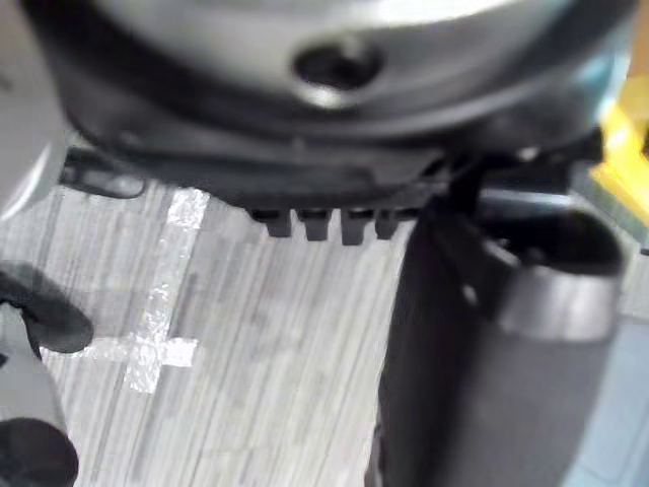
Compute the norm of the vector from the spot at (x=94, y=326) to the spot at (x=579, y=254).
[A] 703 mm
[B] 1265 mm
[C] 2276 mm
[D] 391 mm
A
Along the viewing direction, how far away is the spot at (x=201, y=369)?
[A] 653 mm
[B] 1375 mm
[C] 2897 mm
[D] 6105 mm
A
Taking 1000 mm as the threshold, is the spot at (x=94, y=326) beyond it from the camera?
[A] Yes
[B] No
B
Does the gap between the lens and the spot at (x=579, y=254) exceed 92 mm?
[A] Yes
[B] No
B
